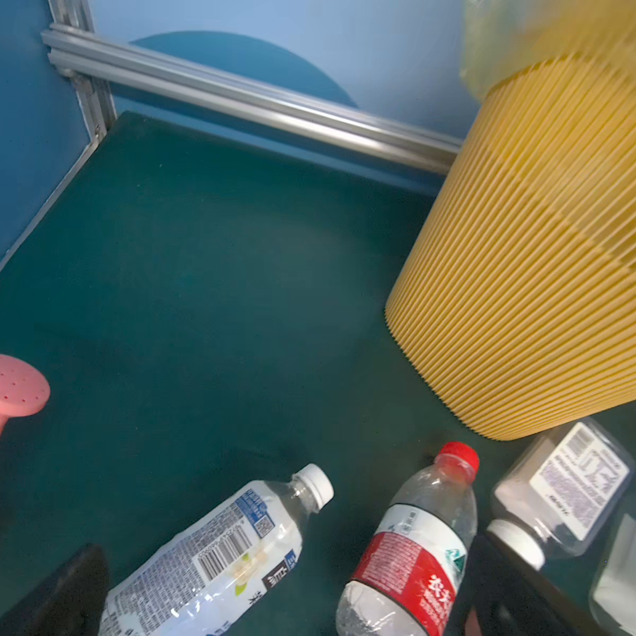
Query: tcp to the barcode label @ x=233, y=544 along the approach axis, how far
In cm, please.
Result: 9.3 cm
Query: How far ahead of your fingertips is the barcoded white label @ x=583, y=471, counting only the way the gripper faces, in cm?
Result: 17.2 cm
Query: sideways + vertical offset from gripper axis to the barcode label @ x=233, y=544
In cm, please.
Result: left 2.9 cm, down 12.1 cm
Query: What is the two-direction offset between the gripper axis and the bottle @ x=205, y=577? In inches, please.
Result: left 1.7 in, down 4.9 in
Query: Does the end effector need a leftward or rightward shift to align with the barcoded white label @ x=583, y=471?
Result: right
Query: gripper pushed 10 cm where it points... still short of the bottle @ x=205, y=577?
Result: no
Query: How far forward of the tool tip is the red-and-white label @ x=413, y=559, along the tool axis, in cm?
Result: 9.0 cm
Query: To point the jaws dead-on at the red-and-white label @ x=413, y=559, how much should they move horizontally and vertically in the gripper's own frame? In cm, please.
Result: right 8.9 cm, down 13.4 cm
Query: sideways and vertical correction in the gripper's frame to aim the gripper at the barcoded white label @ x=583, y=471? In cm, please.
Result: right 27.0 cm, down 14.3 cm
